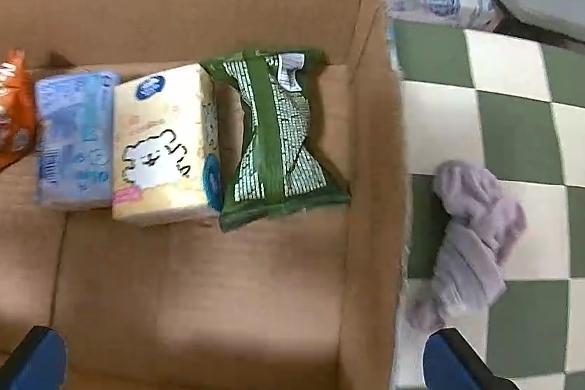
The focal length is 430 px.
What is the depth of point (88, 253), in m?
0.29
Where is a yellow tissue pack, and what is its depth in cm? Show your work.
Position in the image: (162, 145)
Edges: (112, 146), (218, 142)
Size in pixels = √((218 - 112)² + (146 - 142)²) = 106 px
True size ≈ 6.7 cm
Depth = focal length × true size / size in pixels = 430 × 6.7 / 106 = 27.2 cm
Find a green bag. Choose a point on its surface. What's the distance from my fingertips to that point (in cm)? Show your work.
Where the fingertips would meet: at (246, 326), depth ≈ 12.9 cm
Green bag: at (282, 134), depth ≈ 24.5 cm
Ahead = object depth - fingertip depth = 24.5 - 12.9 = 11.6 cm
Right of the fingertips ≈ 2.2 cm
Down from the fingertips ≈ -7.8 cm
Distance = √(ahead² + right² + down²) = √(11.6² + 2.2² + (-7.8)²) = 14.2 cm
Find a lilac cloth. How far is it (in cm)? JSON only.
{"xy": [469, 242], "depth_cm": 23.8}
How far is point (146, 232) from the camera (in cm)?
28.7
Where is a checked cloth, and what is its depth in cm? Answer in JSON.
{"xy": [526, 123], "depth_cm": 28.9}
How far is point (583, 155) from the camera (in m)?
0.28
